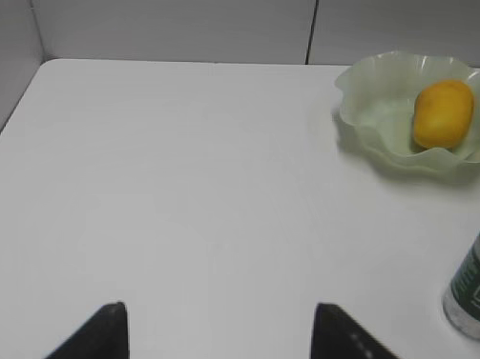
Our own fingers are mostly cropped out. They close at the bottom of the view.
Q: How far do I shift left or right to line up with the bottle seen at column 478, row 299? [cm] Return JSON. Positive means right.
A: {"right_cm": 20.0}
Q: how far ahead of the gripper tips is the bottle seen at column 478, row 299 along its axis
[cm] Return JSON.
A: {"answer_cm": 21.2}
